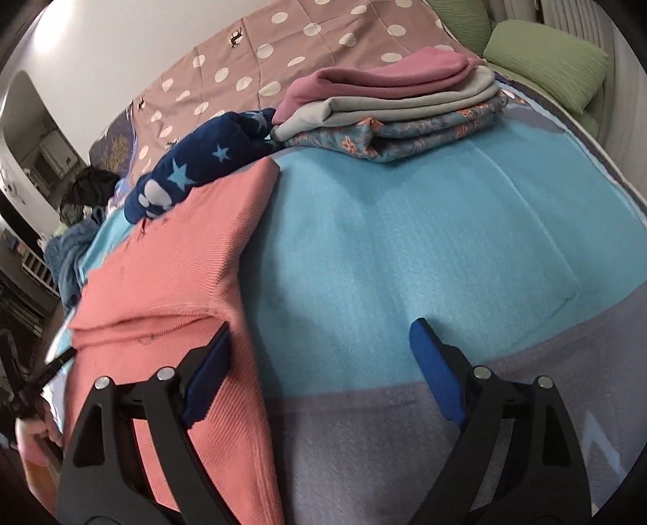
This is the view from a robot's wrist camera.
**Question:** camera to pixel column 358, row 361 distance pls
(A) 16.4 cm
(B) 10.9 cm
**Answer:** B

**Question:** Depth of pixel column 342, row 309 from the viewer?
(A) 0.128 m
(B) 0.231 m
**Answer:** A

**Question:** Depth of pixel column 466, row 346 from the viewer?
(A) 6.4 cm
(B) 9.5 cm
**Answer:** B

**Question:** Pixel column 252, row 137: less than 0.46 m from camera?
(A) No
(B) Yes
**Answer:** B

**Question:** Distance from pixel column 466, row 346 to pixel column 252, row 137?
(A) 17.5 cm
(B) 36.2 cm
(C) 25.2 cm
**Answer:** B

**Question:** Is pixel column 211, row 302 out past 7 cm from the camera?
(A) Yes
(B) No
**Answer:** A

